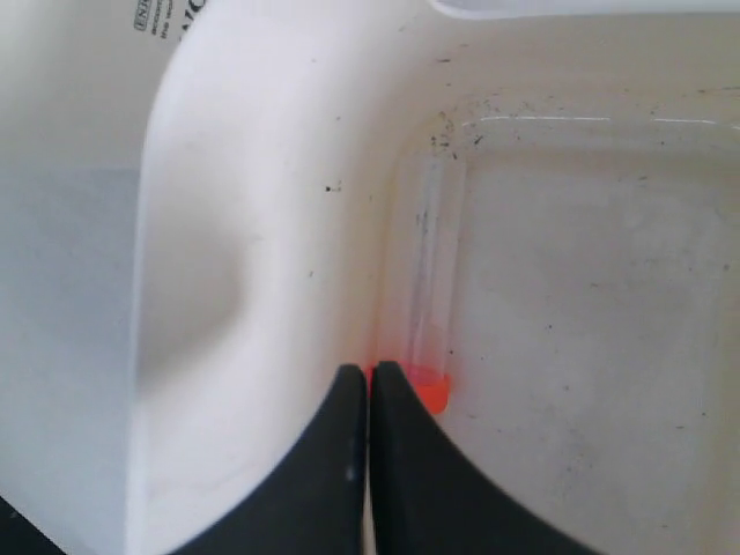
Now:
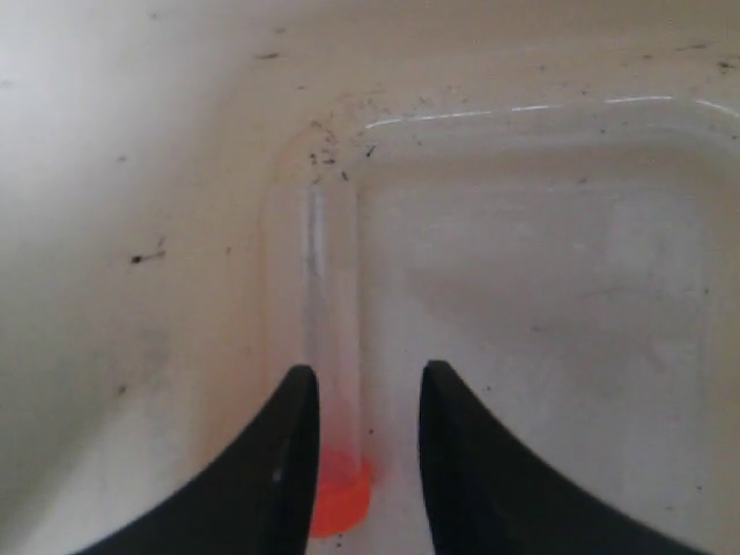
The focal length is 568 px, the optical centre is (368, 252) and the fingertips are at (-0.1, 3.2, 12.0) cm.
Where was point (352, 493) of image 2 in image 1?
[436, 391]
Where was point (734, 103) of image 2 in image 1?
out of view
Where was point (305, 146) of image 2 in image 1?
[430, 130]
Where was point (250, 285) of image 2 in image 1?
[380, 227]
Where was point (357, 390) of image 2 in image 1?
[447, 318]
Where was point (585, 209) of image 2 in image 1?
[642, 199]
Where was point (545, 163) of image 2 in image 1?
[615, 162]
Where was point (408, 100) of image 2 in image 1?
[516, 103]
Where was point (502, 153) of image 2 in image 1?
[582, 151]
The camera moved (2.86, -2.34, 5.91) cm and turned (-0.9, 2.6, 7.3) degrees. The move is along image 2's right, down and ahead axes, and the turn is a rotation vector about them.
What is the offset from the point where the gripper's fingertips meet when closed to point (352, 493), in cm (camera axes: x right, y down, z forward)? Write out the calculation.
Same point in image 1: (436, 391)
Lens distortion: small
With the camera's turn undone = (436, 391) rotated by (0.9, -2.6, -7.3) degrees = (426, 373)
Disparity in y = 373 − 493 = -120 px
Pixels from centre = 373 − 252 = 121 px
Depth = (focal length × move down − pixels from centre × move ahead) ÷ disparity = (568 × (-2.34) − 121 × 5.91) ÷ (-120) = (-1329.12 − 715.11) ÷ (-120) = -2044.23 ÷ (-120) = 17.0 cm
Right of the camera = (x − centre x) × depth ÷ focal length = (352 − 368) × 17.0 ÷ 568 = -0.5 cm
Down from the camera = (y − centre y) × depth ÷ focal length = (493 − 252) × 17.0 ÷ 568 = 7.2 cm
Offset = (right, down, depth) − fingertips = (-0.5, 7.2, 17.0) − (-0.1, 3.2, 12.0) = (-0.4, 4.0, 5.0) cm
Between the fingers? no
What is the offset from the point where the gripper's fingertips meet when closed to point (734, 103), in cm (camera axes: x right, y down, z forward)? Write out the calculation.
Same point in image 1: out of view, so can't triangulate
Depth ≈ 14.1 cm
Right of the camera = (x − centre x) × depth ÷ focal length = (734 − 368) × 14.1 ÷ 568 = 9.1 cm
Down from the camera = (y − centre y) × depth ÷ focal length = (103 − 252) × 14.1 ÷ 568 = -3.7 cm
Offset = (right, down, depth) − fingertips = (9.1, -3.7, 14.1) − (-0.1, 3.2, 12.0) = (9.2, -6.9, 2.1) cm
Between the fingers? no
